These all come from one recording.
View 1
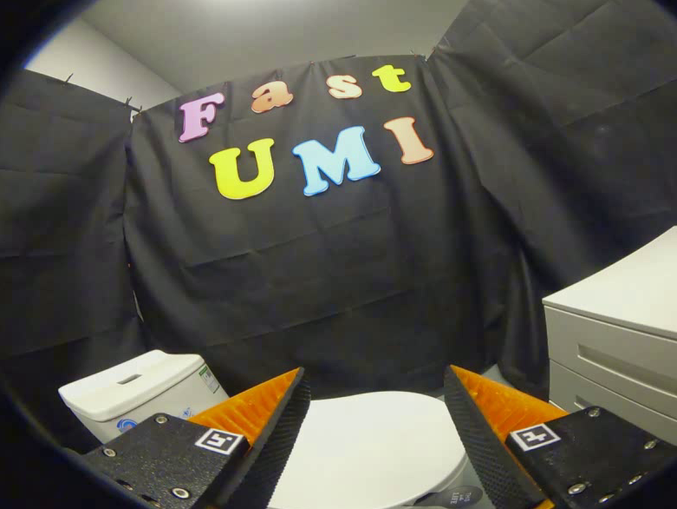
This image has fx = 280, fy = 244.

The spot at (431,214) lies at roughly 1.19 metres from the camera.
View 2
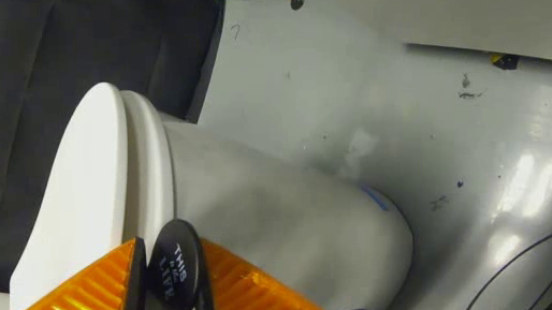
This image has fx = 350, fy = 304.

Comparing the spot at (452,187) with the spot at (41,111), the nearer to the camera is the spot at (452,187).
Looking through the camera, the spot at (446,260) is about 0.46 metres away.
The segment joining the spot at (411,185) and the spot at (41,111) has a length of 0.98 metres.
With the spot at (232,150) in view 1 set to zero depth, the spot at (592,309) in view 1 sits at -1.02 metres.
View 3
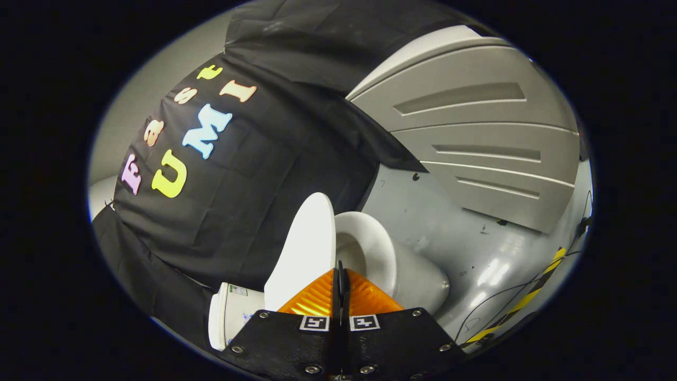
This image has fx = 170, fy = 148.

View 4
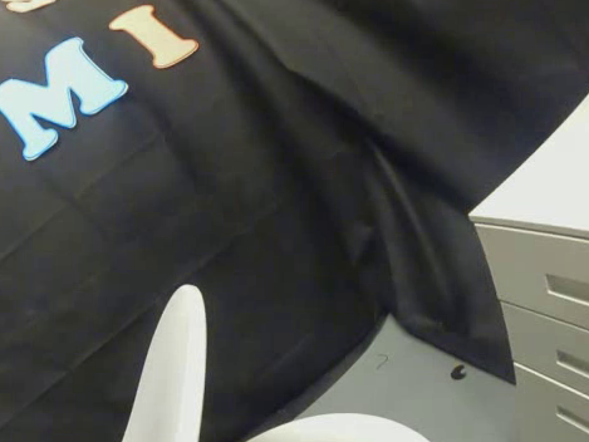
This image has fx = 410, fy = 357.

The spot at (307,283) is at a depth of 1.24 metres.
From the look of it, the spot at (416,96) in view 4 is 1.01 metres from the camera.
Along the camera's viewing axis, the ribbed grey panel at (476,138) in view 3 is 0.19 metres out.
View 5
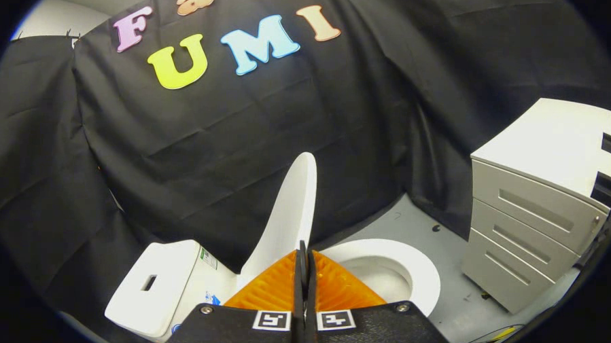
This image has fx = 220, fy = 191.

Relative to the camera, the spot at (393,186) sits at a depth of 1.31 metres.
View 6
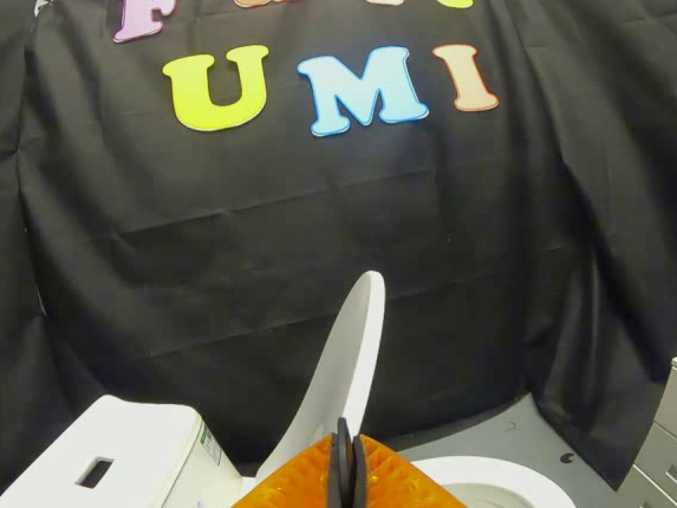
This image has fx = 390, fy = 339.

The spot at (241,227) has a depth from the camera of 1.07 metres.
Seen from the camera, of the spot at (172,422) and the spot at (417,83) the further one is the spot at (417,83).
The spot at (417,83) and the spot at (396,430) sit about 1.31 metres from each other.
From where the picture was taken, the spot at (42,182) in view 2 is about 0.91 metres away.
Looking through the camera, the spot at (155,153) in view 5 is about 0.93 metres away.
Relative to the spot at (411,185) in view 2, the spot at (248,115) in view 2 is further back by 0.34 metres.
